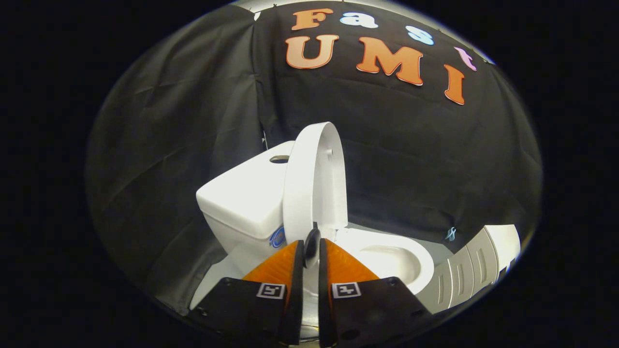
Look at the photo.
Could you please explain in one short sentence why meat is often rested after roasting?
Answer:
Resting helps the meat hold on to its juices when it is carved.
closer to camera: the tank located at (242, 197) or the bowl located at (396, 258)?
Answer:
tank
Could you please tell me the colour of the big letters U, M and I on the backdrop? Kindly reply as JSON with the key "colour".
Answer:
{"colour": "orange"}
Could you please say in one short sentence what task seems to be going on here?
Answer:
The gripper seems to be working at a toilet, perhaps to move its lid or seat.
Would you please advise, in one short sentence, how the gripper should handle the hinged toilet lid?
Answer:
Hold it near its free edge and swing it slowly about its hinge, without letting it slam.
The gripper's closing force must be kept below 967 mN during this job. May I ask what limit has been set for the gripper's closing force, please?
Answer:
Below 967 mN.
